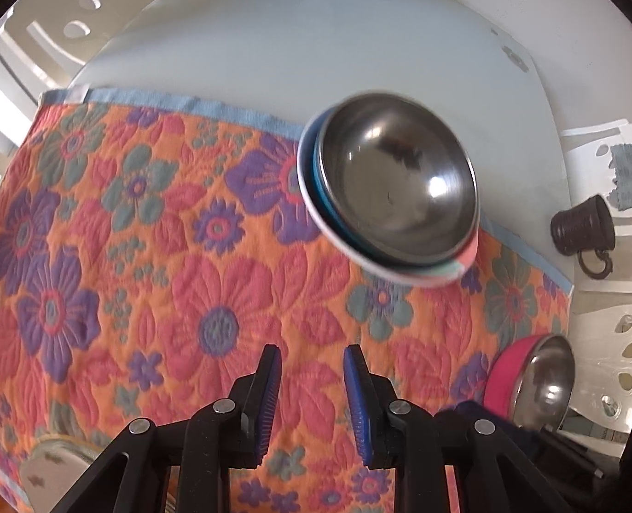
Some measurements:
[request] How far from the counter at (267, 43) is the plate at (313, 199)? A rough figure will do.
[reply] 25 cm.
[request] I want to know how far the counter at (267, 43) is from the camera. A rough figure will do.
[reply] 26 cm.
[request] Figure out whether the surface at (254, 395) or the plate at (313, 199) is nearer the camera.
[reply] The surface at (254, 395).
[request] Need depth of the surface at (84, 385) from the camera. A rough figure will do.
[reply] 15 cm.
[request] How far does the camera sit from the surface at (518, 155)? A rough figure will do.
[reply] 31 cm.
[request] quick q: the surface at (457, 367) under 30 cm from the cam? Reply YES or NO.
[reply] YES.
